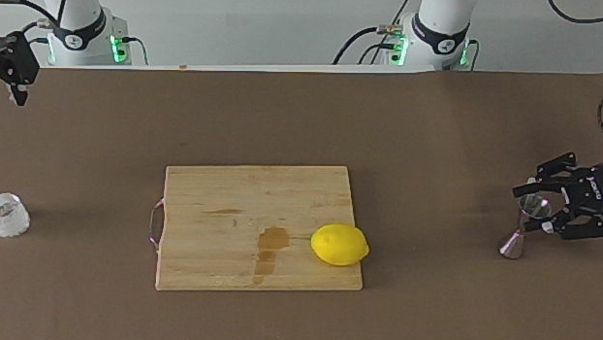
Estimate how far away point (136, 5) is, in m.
1.86
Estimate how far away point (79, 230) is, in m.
1.02
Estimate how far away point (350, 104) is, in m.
1.21
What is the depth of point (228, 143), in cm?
113.8
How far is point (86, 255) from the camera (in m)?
0.99
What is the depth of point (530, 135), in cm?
115.0
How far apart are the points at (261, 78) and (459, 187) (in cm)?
45.3
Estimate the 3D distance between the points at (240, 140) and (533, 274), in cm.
55.9
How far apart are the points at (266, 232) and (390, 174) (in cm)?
27.2
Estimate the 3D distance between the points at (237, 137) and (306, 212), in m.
0.22
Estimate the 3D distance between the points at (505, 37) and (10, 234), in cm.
171.4
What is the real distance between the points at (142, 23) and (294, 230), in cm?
118.3
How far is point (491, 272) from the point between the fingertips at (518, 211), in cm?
11.3
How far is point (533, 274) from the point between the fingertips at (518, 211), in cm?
12.0
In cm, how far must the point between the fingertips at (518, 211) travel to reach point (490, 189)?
14.1
